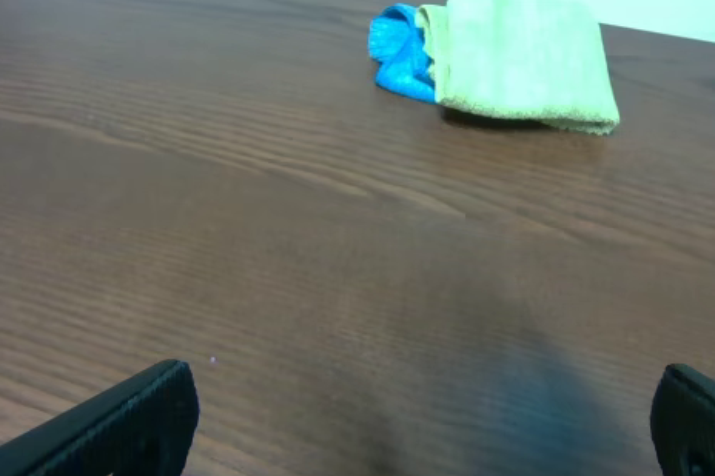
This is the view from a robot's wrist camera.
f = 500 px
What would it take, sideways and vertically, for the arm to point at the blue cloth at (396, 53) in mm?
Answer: left: 20, up: 5
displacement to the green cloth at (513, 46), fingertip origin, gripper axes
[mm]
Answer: right: 71, up: 16, forward: 327
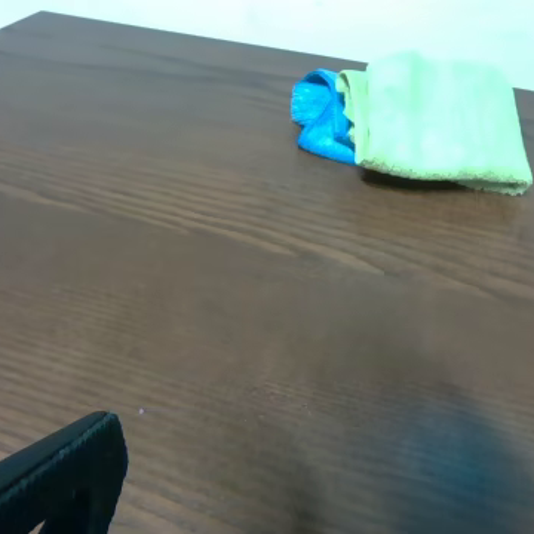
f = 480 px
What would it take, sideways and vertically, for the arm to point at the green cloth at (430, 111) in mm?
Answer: right: 71, up: 15
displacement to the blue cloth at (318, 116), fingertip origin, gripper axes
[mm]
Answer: left: 20, up: 5, forward: 370
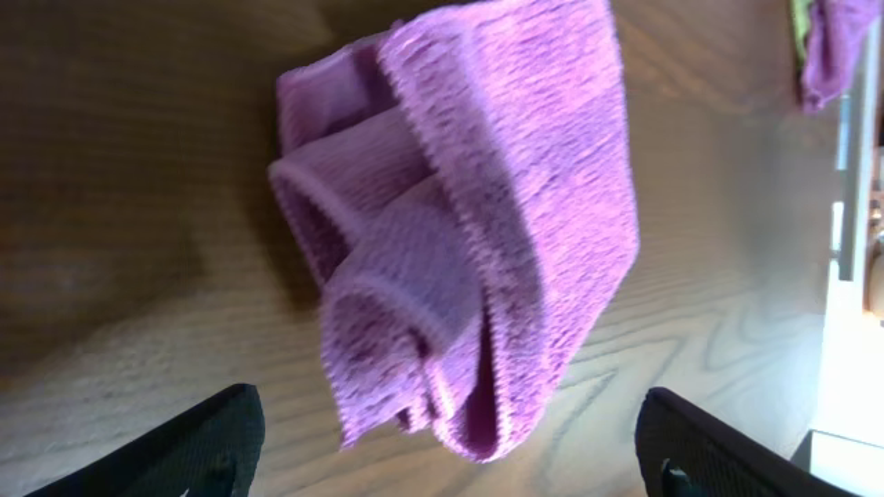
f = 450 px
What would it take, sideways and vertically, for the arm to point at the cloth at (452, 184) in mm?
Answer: right: 2, up: 40
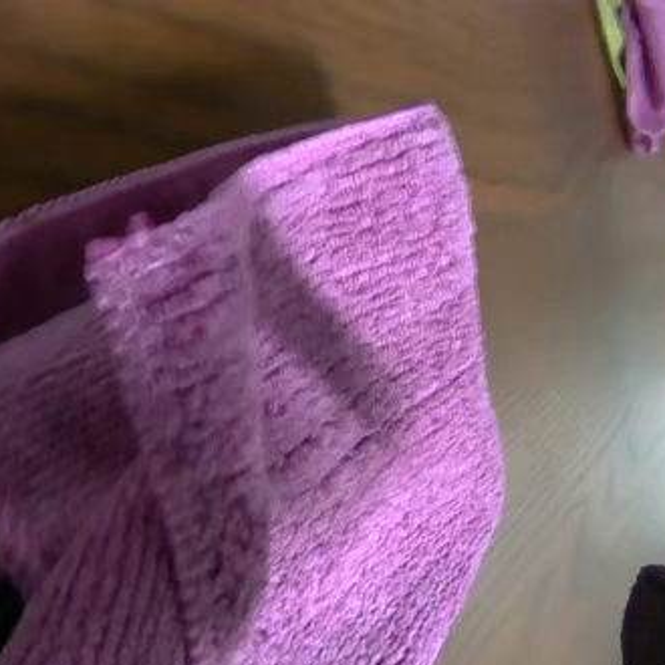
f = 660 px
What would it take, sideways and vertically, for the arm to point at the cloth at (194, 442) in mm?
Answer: left: 18, up: 25
